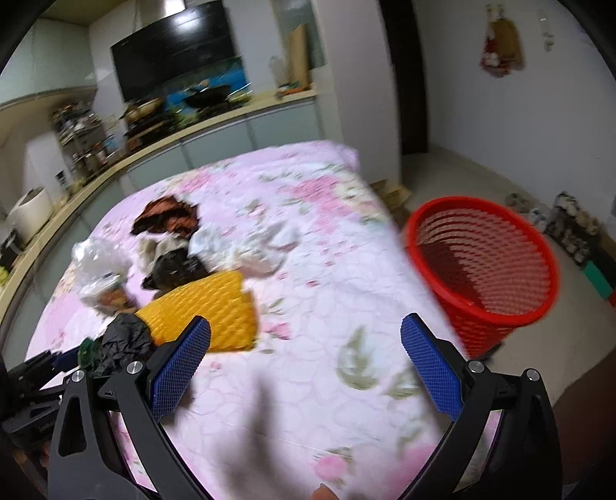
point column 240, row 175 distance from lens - 43 centimetres
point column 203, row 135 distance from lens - 104 centimetres
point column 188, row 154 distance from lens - 107 centimetres
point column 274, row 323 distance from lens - 17 centimetres
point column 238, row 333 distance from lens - 16 centimetres
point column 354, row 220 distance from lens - 25 centimetres
